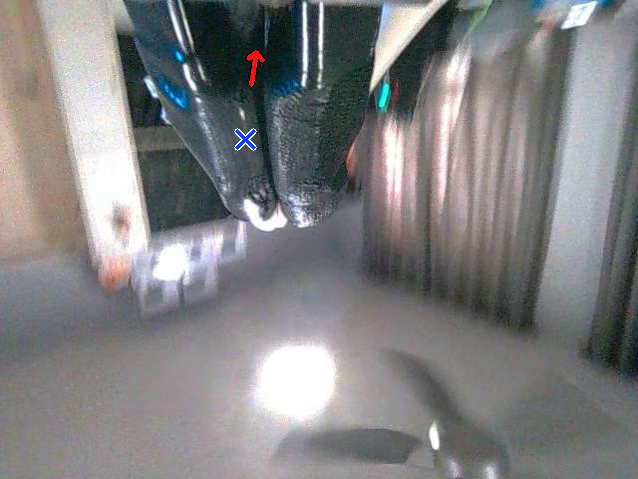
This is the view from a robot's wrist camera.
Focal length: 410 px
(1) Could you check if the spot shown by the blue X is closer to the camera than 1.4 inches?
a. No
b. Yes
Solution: a
